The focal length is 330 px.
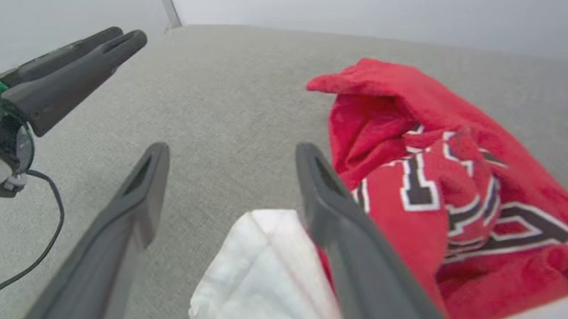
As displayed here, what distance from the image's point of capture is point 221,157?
0.28m

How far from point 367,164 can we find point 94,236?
193 millimetres

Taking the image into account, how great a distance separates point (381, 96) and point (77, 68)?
7.99 inches

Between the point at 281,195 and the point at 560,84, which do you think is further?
the point at 560,84

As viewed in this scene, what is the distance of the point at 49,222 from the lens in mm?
272

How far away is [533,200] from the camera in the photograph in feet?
0.56

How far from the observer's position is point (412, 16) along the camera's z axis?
570 mm

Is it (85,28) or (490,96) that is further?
(85,28)

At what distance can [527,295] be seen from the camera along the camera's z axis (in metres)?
0.15

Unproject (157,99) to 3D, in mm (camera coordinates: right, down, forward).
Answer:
(-155, -74, 375)

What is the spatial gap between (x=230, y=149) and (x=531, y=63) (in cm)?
30.0

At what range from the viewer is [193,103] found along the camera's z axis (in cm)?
35.7

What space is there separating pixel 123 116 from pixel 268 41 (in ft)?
0.75

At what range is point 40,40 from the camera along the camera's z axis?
693 millimetres

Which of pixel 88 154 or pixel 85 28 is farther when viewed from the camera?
pixel 85 28

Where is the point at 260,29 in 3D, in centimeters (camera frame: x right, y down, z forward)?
(-3.7, -20.8, 50.2)

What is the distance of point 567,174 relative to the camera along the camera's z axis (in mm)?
233
